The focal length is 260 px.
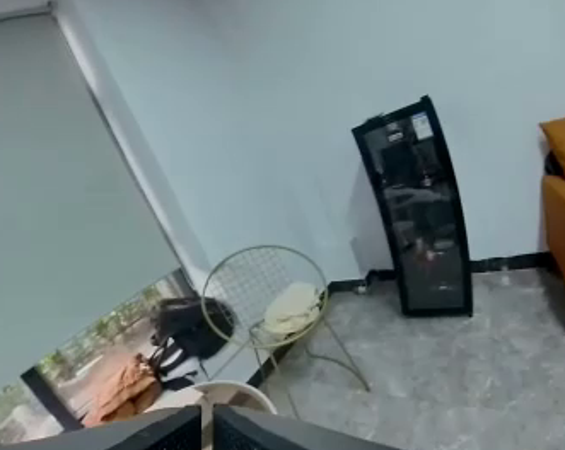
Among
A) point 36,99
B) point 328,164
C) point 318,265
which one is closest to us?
point 36,99

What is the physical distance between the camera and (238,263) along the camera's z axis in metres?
1.28

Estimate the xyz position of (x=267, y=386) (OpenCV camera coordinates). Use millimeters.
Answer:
(-45, 852, 1212)

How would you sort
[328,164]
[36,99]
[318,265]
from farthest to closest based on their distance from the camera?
[318,265] > [328,164] > [36,99]

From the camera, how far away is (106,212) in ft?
3.27

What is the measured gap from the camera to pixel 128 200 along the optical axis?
109.9cm

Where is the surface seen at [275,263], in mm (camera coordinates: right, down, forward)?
(-35, 220, 1502)

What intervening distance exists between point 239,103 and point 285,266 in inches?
42.42

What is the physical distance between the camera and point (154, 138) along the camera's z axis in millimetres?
1080

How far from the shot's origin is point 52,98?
89.6 centimetres

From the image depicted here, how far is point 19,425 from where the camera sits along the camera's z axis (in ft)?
1.97

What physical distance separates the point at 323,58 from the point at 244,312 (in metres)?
1.54

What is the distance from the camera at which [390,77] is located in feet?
4.66

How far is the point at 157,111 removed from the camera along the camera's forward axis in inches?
44.47

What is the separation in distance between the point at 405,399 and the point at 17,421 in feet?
6.26

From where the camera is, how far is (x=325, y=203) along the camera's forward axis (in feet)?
6.11

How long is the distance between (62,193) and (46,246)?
0.812ft

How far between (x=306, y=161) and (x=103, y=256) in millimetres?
1396

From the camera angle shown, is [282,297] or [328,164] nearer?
[282,297]

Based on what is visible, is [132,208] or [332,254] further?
[332,254]

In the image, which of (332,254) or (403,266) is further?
(332,254)

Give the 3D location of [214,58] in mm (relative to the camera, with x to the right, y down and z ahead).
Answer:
(-379, -1102, 1567)

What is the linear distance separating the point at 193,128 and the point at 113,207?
0.57 metres
